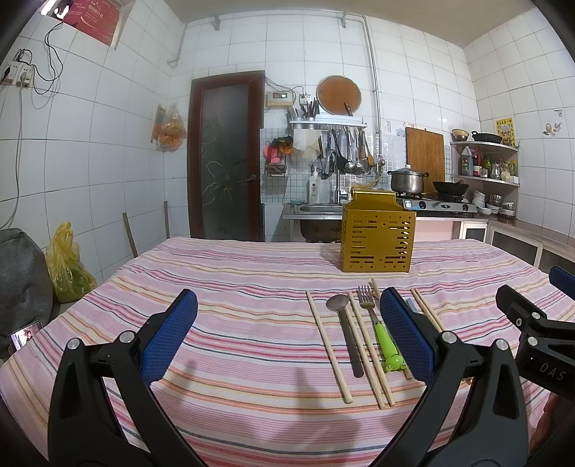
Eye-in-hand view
sensor-to-spot at pixel column 366, row 324 distance (centimeters): 26
the spot at pixel column 249, row 65 depth estimate (centimeters): 149
closer one (the spot at pixel column 240, row 227, the spot at pixel column 305, row 390): spot at pixel column 305, row 390
